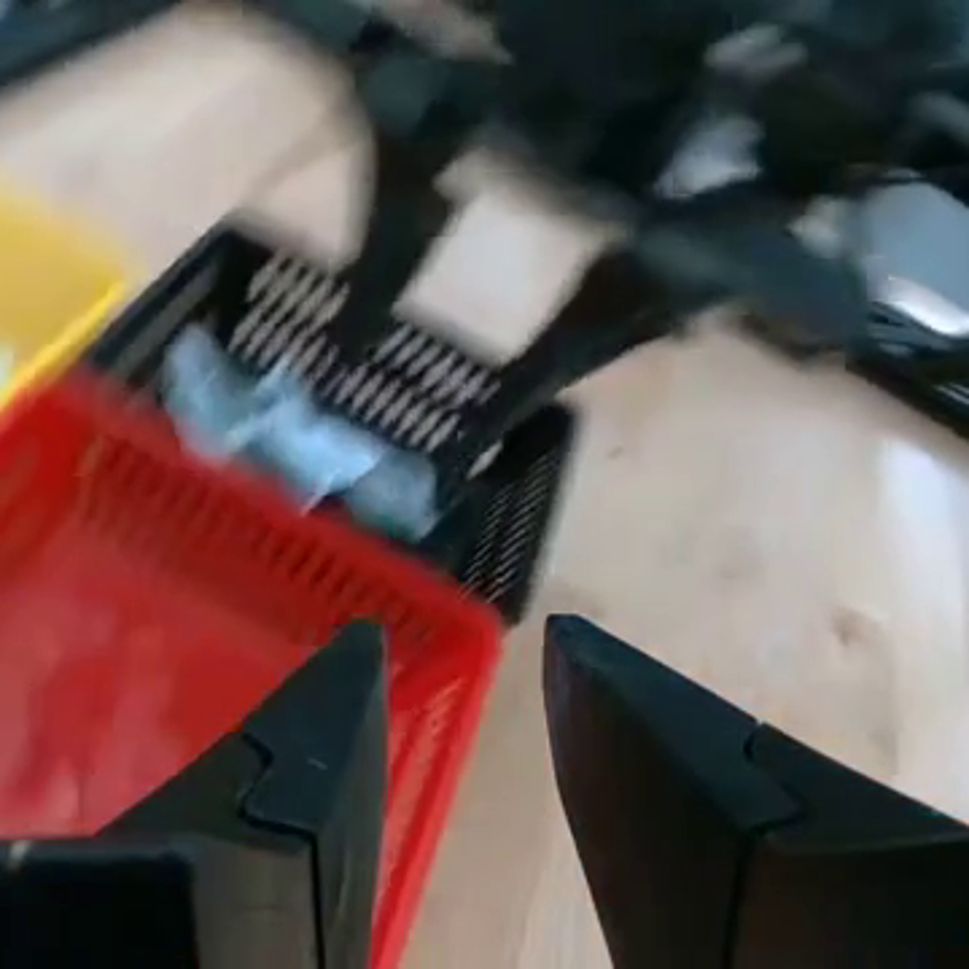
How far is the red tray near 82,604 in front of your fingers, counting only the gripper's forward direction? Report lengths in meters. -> 0.144 m.
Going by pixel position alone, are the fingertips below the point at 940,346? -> Yes.
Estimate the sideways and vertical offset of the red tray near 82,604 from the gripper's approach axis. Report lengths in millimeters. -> 102 mm to the left, then 69 mm down.
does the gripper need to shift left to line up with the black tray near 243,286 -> Yes.
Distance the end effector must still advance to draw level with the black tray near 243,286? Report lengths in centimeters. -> 24.8 cm.
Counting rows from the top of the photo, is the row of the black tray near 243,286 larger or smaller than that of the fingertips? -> Smaller.
